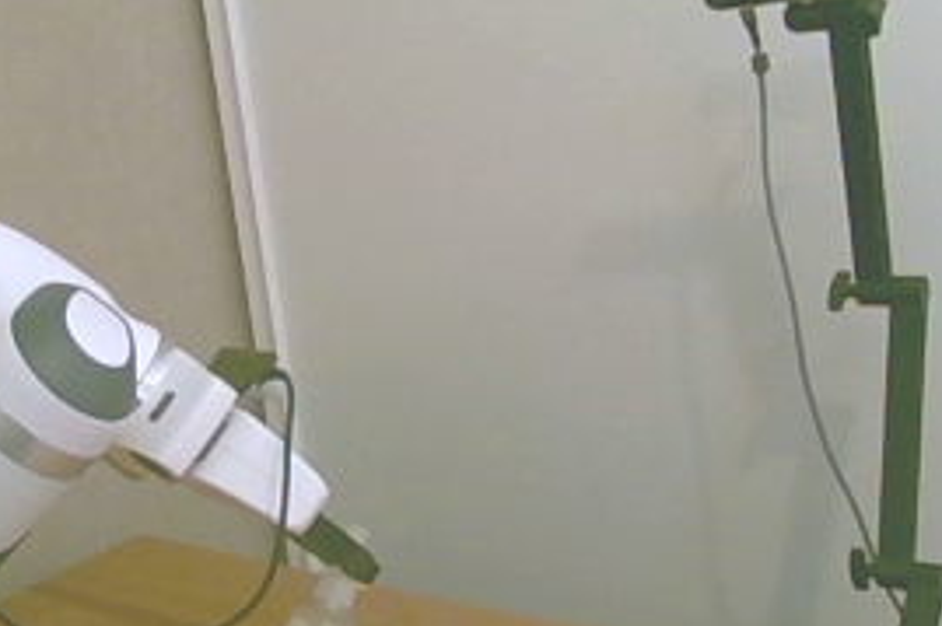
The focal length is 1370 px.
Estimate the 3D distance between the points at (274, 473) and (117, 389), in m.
0.118
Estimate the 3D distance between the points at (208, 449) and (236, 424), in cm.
2.2
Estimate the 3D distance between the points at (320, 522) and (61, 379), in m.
0.249
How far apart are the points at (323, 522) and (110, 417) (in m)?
0.216
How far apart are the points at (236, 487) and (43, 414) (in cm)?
13.3
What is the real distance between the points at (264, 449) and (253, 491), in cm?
2.6
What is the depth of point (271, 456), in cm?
82.0
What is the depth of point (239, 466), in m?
0.815
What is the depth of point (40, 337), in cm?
73.6
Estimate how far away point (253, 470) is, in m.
0.817
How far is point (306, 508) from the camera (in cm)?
82.9
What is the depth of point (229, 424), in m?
0.823
